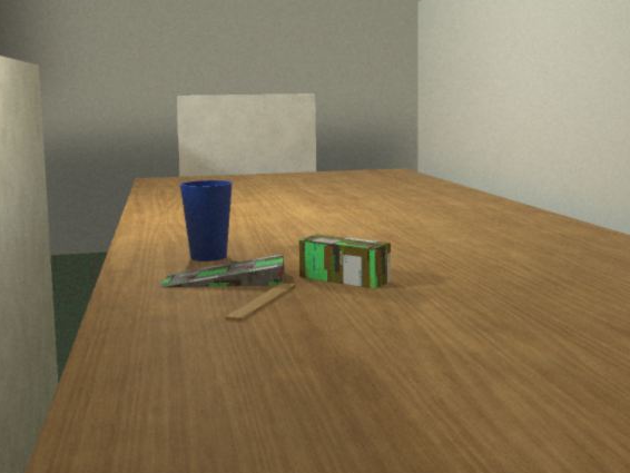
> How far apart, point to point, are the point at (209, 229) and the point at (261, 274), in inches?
5.8
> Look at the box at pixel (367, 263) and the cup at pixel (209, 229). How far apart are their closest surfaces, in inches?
5.5
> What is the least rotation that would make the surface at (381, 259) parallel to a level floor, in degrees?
90
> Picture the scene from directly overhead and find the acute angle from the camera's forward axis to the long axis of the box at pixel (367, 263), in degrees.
55
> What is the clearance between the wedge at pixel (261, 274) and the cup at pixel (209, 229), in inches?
2.6
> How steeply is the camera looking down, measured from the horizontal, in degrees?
11
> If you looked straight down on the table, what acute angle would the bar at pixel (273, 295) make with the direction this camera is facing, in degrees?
21
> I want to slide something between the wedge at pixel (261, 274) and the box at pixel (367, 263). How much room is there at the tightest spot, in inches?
0.7
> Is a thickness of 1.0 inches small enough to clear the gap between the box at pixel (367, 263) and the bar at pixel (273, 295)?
yes
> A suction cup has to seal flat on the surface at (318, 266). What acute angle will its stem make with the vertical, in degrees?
90
